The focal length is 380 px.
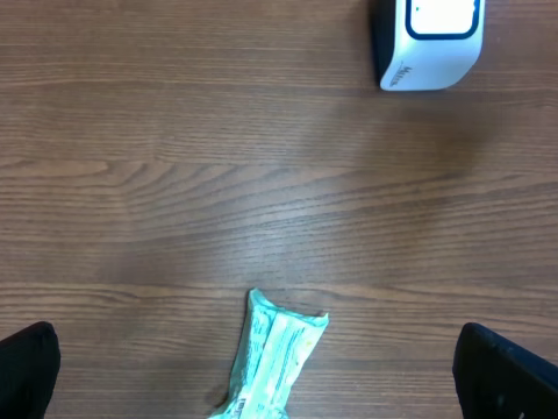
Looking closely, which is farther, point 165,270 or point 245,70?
point 245,70

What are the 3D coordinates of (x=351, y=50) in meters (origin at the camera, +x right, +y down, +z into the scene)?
(0.081, -0.178, 0.430)

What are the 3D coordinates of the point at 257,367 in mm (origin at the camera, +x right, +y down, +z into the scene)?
(-20, 140, 334)

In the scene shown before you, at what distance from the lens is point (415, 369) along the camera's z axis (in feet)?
1.25

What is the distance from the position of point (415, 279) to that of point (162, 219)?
0.27m

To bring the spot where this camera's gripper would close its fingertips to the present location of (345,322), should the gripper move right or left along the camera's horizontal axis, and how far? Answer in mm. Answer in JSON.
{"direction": "right", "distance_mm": 73}

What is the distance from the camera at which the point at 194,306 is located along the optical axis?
362 mm

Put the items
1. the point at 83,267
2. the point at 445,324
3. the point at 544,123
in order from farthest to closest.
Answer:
the point at 544,123 → the point at 445,324 → the point at 83,267

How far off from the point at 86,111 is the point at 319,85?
24.9 cm

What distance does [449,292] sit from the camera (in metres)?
0.40

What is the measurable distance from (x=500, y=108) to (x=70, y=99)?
472mm

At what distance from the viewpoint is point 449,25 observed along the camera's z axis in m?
0.37

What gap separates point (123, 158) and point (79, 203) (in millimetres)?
62

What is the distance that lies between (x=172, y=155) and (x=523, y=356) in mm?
356

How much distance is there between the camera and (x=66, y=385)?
33.4 cm

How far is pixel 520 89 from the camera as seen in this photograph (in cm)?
45.1

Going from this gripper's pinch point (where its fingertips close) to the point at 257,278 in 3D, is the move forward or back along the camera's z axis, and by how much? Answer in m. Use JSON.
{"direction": "forward", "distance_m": 0.280}

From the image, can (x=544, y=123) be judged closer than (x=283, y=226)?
No

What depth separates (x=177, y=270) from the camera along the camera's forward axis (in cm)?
36.5

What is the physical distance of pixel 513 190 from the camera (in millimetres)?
428

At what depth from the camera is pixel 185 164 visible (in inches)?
15.09

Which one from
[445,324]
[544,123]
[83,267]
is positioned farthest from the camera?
[544,123]

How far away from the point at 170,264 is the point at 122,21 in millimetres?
270

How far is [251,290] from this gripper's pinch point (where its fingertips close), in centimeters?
27.9

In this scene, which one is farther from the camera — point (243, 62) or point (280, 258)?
point (243, 62)

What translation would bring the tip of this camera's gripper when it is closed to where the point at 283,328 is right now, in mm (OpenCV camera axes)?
(11, 74, 247)

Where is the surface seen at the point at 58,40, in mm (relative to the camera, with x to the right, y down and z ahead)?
(-236, -182, 386)
